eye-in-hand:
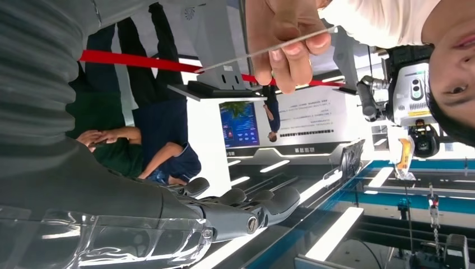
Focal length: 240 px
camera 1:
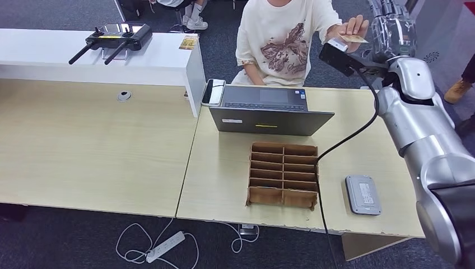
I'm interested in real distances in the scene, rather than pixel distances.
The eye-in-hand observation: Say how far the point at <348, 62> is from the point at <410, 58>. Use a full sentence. In the real scene, the point at <348, 62> and the point at <410, 58> are separated by 1.52 meters, point to point.
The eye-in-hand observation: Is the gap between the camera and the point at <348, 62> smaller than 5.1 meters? Yes
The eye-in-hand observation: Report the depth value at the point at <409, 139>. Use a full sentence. By my estimate, the point at <409, 139> is 1.52 meters from the camera.
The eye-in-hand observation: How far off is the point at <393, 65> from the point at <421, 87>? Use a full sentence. Going straight from the point at <421, 87> to the point at <393, 65> covers 0.22 meters.
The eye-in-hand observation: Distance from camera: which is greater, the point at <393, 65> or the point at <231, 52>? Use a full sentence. Checking the point at <393, 65> against the point at <231, 52>, the farther from the camera turns out to be the point at <393, 65>.
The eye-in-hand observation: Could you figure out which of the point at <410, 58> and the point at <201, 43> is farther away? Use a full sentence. Of the point at <410, 58> and the point at <201, 43>, the more remote from the camera is the point at <410, 58>.
